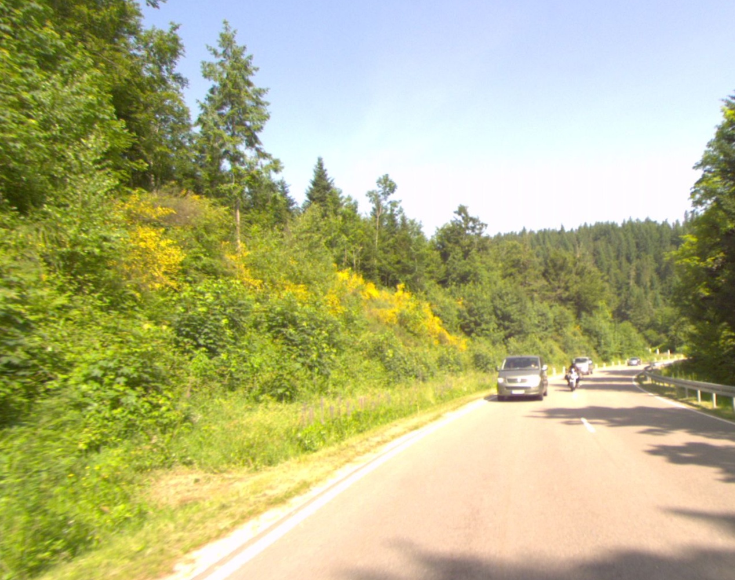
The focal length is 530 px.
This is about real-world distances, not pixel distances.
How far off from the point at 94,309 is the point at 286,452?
5.63m

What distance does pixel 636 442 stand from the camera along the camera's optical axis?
374 inches

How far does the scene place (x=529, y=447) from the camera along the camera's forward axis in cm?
975

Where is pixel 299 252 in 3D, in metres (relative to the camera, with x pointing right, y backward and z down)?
(-2.58, -24.94, -1.51)

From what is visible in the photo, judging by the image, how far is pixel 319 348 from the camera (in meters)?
22.8

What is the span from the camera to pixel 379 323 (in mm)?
40451

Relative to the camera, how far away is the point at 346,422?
14.8 meters

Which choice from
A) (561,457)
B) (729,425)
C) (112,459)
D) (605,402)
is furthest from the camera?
(605,402)

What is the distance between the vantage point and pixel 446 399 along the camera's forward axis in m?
24.1

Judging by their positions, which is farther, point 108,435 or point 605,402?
point 605,402

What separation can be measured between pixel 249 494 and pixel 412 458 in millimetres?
2711

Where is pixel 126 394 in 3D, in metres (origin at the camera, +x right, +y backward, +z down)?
(-4.04, -10.55, 1.91)

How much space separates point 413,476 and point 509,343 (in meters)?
56.5

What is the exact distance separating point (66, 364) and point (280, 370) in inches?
201

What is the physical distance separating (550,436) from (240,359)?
866 centimetres

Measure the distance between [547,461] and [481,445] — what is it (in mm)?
2391

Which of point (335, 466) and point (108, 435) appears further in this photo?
point (108, 435)

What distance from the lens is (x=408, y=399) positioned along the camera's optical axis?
19758 mm

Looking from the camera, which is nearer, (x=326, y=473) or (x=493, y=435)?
(x=326, y=473)

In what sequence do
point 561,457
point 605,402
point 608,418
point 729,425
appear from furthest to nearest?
1. point 605,402
2. point 608,418
3. point 729,425
4. point 561,457

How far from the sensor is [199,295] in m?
15.3

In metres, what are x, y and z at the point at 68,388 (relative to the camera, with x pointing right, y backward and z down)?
(-4.78, -10.30, 1.73)

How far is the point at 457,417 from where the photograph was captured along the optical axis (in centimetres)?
1624
